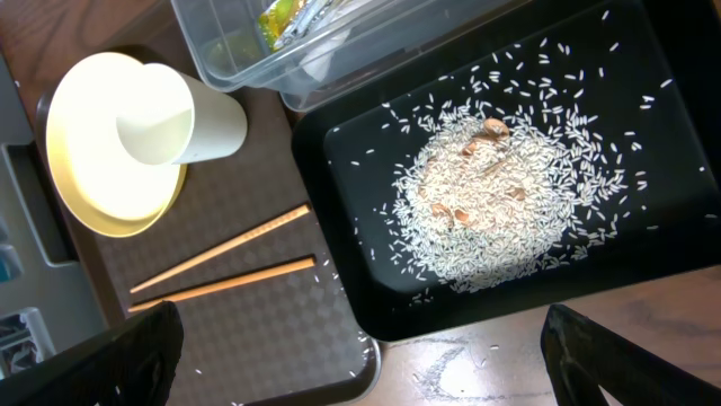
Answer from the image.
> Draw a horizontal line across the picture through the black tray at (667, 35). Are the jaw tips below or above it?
below
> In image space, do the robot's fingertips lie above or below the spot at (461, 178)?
below
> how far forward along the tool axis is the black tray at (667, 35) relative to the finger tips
~18.6 centimeters
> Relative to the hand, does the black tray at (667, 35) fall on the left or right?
right
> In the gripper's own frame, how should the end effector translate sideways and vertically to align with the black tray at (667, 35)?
right 19.8 centimeters, up 7.1 centimeters
